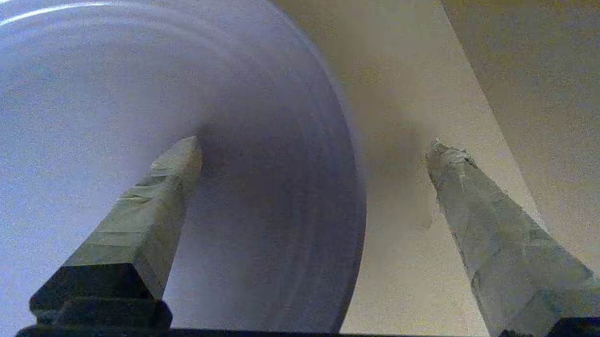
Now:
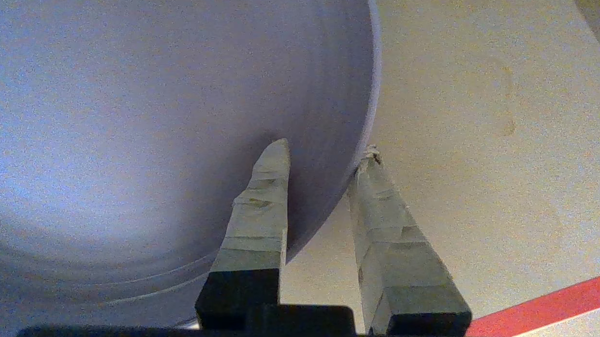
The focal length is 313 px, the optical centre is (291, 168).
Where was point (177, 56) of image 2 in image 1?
[106, 132]
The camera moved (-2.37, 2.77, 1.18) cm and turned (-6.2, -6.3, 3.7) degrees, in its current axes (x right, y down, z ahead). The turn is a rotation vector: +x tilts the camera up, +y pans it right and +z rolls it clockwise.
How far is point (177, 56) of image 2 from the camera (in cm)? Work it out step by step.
In image 1: (106, 132)
Lens distortion: small
Without the rotation = (106, 132) rotated by (6.2, 6.3, -3.7) degrees = (144, 111)
Disparity in y = 111 - 56 = 55 px
Pixels from centre = 111 - 168 = -57 px
Depth = (focal length × move down - pixels from centre × move ahead) / disparity = (313 × 2.77 - (-57) × 1.18) / 55 = (867.01 - (-67.26)) / 55 = 934.27 / 55 = 17.0 cm
